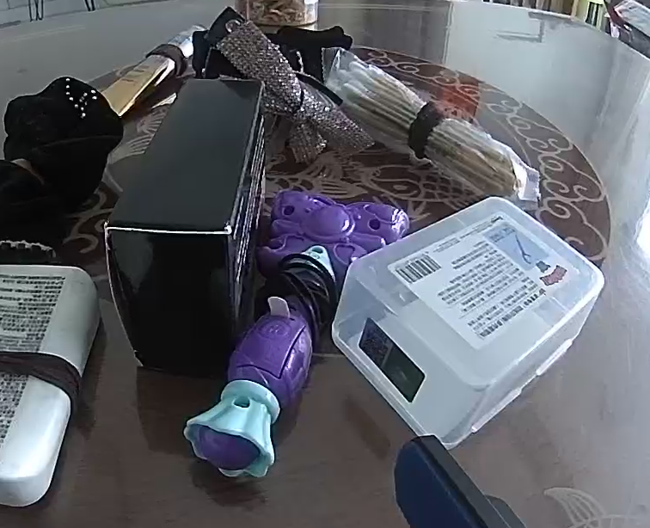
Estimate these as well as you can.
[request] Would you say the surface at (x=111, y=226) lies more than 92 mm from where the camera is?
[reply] Yes
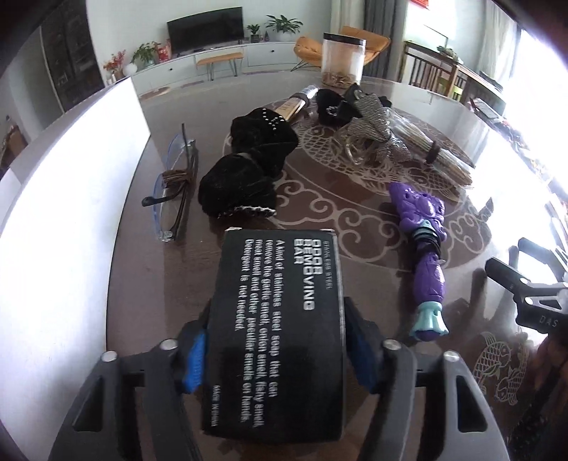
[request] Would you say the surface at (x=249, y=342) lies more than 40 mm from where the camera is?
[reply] Yes
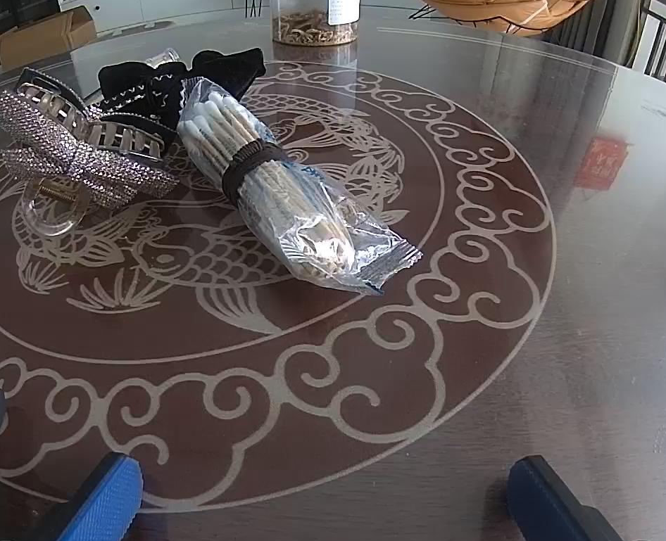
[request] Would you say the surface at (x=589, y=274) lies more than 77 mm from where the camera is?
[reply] Yes
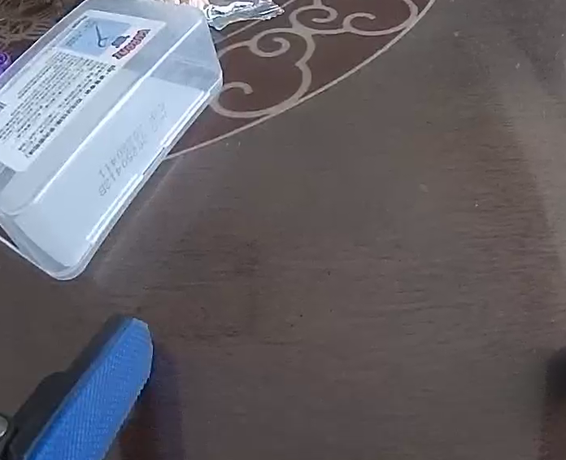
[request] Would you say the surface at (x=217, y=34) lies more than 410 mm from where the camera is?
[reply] No
